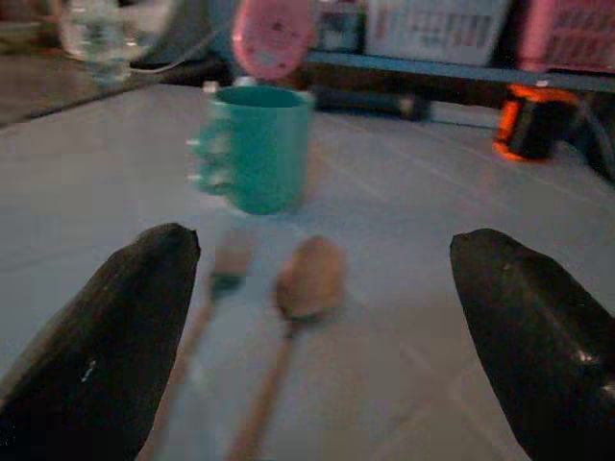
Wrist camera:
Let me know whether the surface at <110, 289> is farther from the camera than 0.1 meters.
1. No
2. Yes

1. No

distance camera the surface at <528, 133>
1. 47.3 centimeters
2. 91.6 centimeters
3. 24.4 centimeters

1. 47.3 centimeters

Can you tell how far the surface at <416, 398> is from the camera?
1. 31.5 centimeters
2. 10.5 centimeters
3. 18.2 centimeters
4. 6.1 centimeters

3. 18.2 centimeters

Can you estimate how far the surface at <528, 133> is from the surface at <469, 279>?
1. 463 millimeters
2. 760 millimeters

1. 463 millimeters

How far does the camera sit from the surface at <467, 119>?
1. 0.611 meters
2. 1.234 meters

1. 0.611 meters

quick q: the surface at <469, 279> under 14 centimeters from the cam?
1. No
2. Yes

2. Yes

